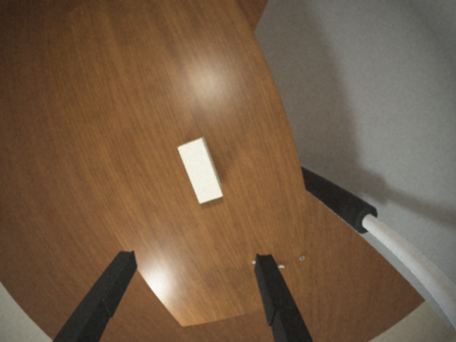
Of the block at (201, 170) and the point at (153, 178), the one with less distance to the fingertips is the block at (201, 170).
The in-plane displacement between the gripper axis and the point at (120, 132) amounts to 201 millimetres to the left and 79 millimetres up.
The in-plane displacement between the gripper axis and the point at (163, 59) amounts to 98 millimetres to the left and 238 millimetres up.
The forward offset of the point at (163, 59) from the gripper's fingertips along the tool axis is 333 millimetres.
